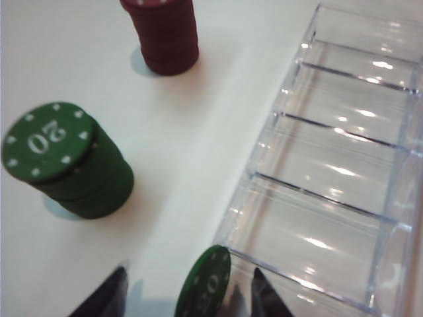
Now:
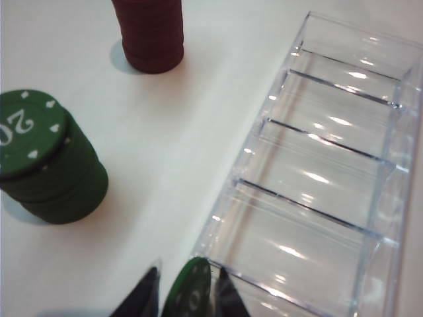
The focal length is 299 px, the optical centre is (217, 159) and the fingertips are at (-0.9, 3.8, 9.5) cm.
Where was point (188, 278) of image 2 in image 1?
[207, 263]
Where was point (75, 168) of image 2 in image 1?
[103, 169]
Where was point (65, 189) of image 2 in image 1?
[95, 188]
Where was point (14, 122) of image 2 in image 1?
[49, 132]
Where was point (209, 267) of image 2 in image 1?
[228, 255]
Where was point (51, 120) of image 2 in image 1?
[80, 128]
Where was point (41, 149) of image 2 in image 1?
[72, 155]
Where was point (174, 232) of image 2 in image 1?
[195, 224]
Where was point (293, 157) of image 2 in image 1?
[308, 148]
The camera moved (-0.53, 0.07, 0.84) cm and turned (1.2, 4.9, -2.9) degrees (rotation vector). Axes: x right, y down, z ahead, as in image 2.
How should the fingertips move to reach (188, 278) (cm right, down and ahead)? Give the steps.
In image 1: (207, 263)
Lens distortion: small, but the parallax is too slight for a reliable depth
Estimated depth: about 10.4 cm
Right of the camera = (x - centre x) * depth / focal length = (188 - 217) * 10.4 / 299 = -1.0 cm
Down from the camera = (y - centre y) * depth / focal length = (278 - 159) * 10.4 / 299 = 4.1 cm
From the fingertips = (right, down, depth) - fingertips = (-1.0, 4.1, 10.4) - (-0.9, 3.8, 9.5) = (-0.1, 0.3, 0.9) cm
If I closed now, would that point be between the fingertips? maybe
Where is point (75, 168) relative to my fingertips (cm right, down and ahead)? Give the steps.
In image 1: (103, 169)
Lens distortion: small
Without the rotation = (103, 169) rotated by (-1.2, -4.9, 2.9) degrees = (72, 169)
Shift in x = 72 - 75 = -3 px, too small to triangulate
Estimated depth: about 12.2 cm
Right of the camera = (x - centre x) * depth / focal length = (75 - 217) * 12.2 / 299 = -5.8 cm
Down from the camera = (y - centre y) * depth / focal length = (168 - 159) * 12.2 / 299 = 0.4 cm
From the fingertips = (right, down, depth) - fingertips = (-5.8, 0.4, 12.2) - (-0.9, 3.8, 9.5) = (-4.9, -3.4, 2.7) cm
If I closed now, would that point be between the fingertips? no
